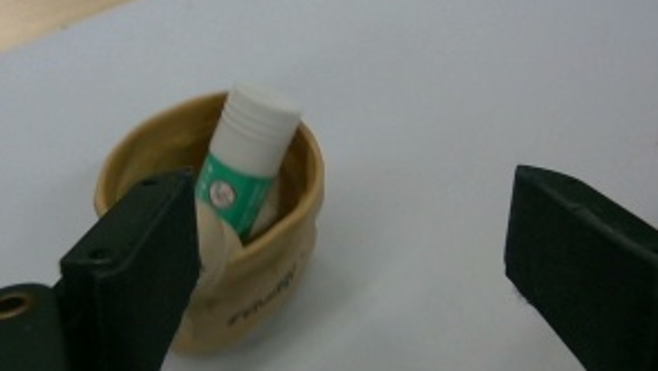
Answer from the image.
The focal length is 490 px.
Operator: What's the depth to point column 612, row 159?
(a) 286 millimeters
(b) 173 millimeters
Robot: (a)
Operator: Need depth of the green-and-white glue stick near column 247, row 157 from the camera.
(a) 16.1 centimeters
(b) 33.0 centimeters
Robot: (a)
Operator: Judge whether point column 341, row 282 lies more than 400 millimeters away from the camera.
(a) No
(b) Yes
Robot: (a)
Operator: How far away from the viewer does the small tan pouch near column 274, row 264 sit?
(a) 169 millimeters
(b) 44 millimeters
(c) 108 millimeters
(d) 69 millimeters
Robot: (a)
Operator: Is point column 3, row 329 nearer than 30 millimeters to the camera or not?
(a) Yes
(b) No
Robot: (b)
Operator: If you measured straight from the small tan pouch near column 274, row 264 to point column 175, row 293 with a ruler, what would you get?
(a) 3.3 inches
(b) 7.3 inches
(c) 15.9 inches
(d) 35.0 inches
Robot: (a)
